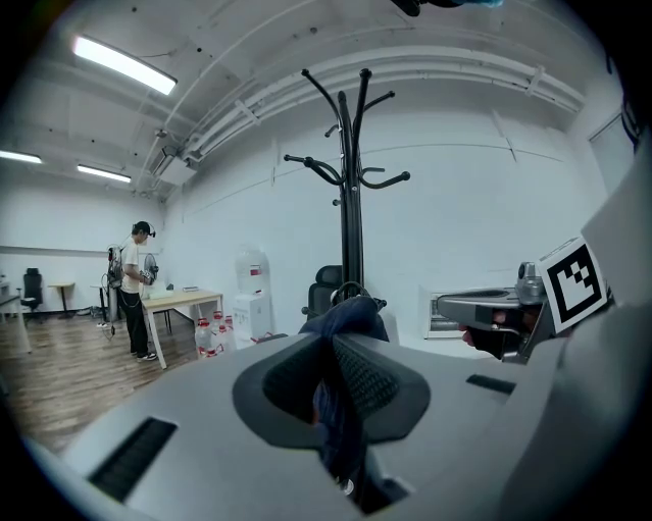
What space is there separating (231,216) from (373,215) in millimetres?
1883

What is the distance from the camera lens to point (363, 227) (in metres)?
1.267

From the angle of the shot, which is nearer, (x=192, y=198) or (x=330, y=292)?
(x=330, y=292)

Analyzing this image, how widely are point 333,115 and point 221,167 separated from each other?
6.652 feet

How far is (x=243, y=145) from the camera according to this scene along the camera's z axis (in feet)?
6.355

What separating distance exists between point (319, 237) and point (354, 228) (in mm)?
1090

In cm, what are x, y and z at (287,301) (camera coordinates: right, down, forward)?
(-39.9, 42.3, 154.0)

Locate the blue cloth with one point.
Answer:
(351, 317)

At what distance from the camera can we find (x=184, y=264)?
2562 millimetres

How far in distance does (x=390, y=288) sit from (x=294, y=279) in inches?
35.17

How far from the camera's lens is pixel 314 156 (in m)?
1.455

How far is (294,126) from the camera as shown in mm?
1583

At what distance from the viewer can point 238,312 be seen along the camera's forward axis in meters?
1.416

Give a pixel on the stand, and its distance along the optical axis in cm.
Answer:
[351, 202], 34.5 cm

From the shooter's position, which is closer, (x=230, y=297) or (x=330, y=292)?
(x=330, y=292)

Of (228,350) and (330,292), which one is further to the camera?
(228,350)

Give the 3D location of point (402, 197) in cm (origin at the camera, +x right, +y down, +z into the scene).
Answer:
(63.4, -52.2, 114.8)

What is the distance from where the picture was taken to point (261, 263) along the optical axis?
5.190 feet

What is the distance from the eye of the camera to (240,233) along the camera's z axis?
1.829m
